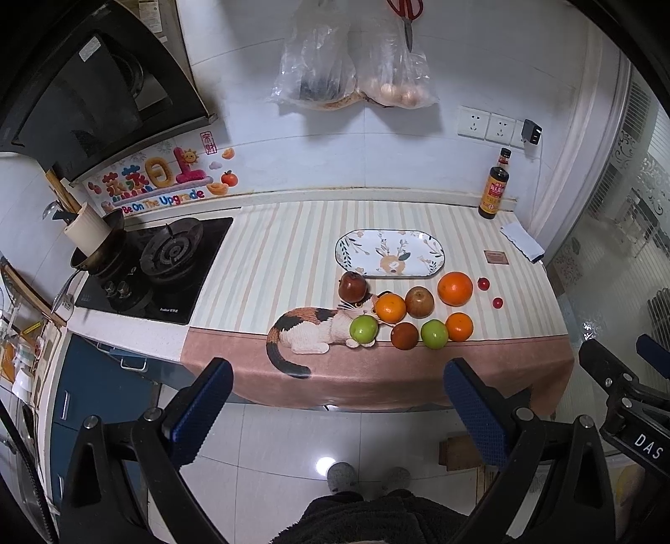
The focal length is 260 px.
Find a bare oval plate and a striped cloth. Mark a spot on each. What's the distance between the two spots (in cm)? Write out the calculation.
Bare oval plate: pixel (435, 255), depth: about 62.9 cm
Striped cloth: pixel (284, 250), depth: about 69.6 cm
Difference in the image plane: about 39.9 cm
Depth difference = 69.6 - 62.9 = 6.7 cm
Total distance = sqrt(difference in the image plane^2 + depth difference^2) = sqrt(39.9^2 + 6.7^2) = 40.5 cm
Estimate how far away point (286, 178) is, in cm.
76.4
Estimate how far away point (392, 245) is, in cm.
66.9
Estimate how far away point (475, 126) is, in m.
0.543
